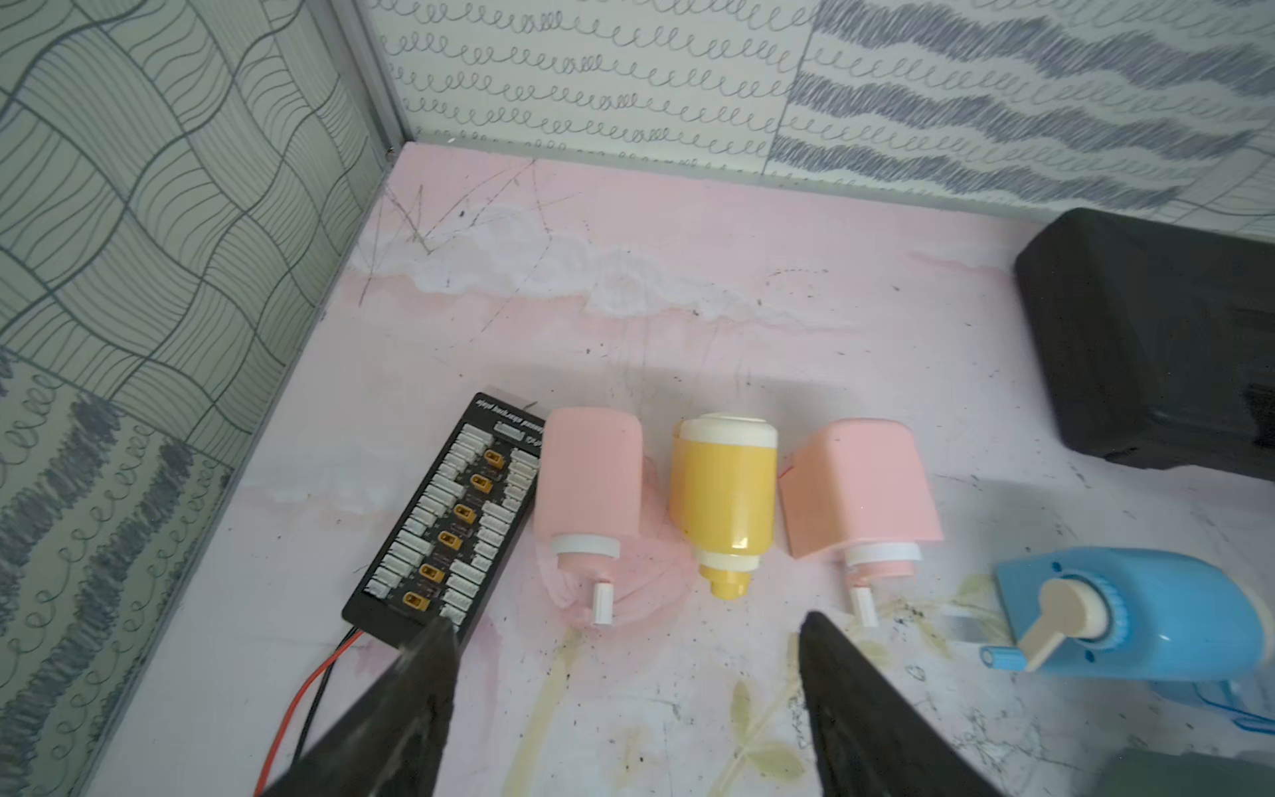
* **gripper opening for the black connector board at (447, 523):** 70 millimetres
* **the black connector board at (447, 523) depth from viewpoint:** 270 millimetres
